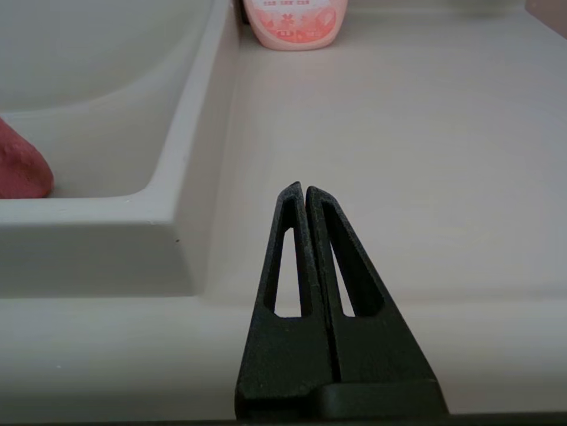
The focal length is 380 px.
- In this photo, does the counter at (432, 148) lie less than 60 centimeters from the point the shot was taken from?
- Yep.
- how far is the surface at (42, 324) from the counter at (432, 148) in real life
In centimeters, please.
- 27.2 centimeters.
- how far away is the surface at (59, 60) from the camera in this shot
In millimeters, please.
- 407 millimeters.
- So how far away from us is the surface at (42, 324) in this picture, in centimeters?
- 18.3 centimeters.
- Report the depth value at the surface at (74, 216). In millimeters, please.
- 161 millimeters.
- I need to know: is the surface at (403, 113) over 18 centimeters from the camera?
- Yep.
